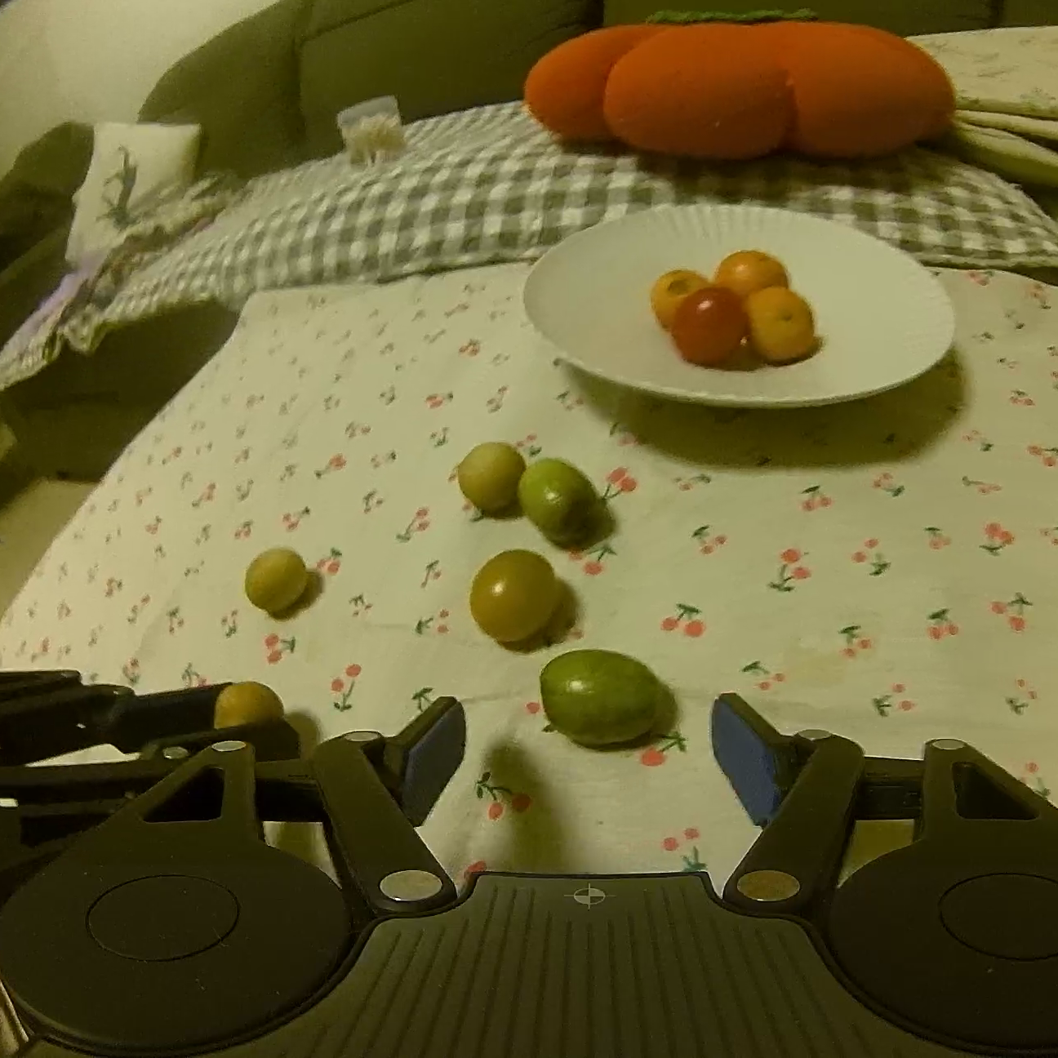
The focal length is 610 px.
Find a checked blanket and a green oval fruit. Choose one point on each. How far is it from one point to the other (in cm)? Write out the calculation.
Checked blanket: at (467, 202), depth ≈ 39.5 cm
Green oval fruit: at (600, 695), depth ≈ 16.1 cm
Offset across the image ≈ 32.1 cm
Depth offset = 39.5 - 16.1 = 23.4 cm
Total distance = √(offset across the image² + depth offset²) = √(32.1² + 23.4²) = 39.7 cm
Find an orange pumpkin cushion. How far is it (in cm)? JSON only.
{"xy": [737, 86], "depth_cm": 29.1}
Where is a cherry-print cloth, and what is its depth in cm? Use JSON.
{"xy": [915, 570], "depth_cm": 19.0}
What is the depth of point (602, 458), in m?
0.249
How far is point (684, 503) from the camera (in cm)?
22.7
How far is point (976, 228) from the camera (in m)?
0.302
